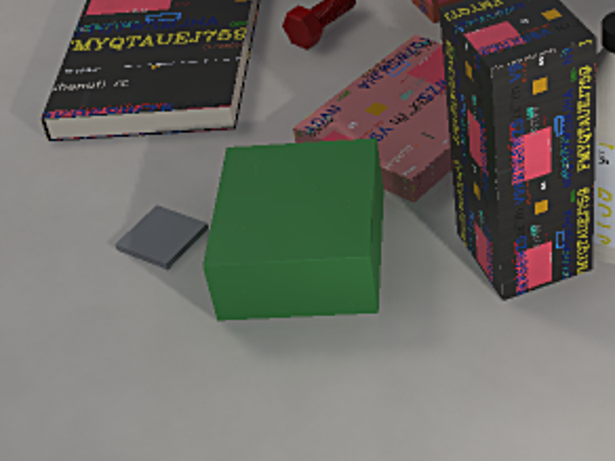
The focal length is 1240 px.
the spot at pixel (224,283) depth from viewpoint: 80.3 centimetres
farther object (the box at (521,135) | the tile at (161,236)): The tile
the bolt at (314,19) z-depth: 104.5 centimetres
